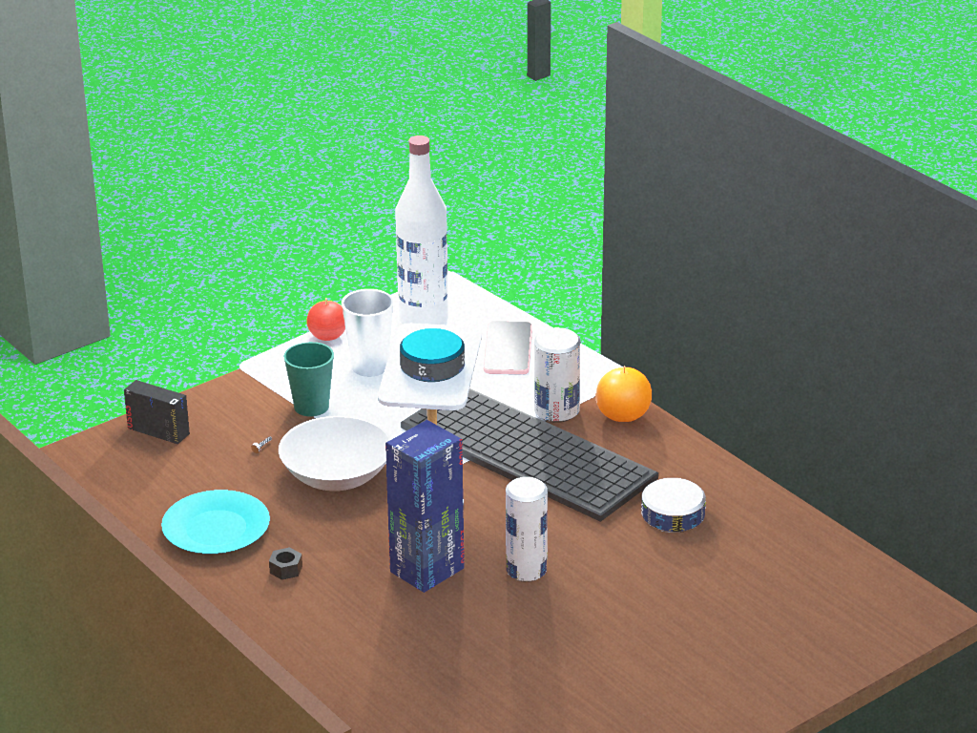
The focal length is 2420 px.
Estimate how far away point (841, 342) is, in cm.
357.6
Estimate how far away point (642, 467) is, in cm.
333.0
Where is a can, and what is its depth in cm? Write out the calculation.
Location: (674, 505)
Opposite edges: (642, 505), (704, 505)
Span in the image = 704 − 642 = 62 px
True span ≈ 8.2 cm
Depth = focal length × true span / span in the image = 2420 × 8.2 / 62 = 320.1 cm
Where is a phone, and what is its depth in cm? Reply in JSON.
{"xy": [508, 347], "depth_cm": 360.6}
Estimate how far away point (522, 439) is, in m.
3.384
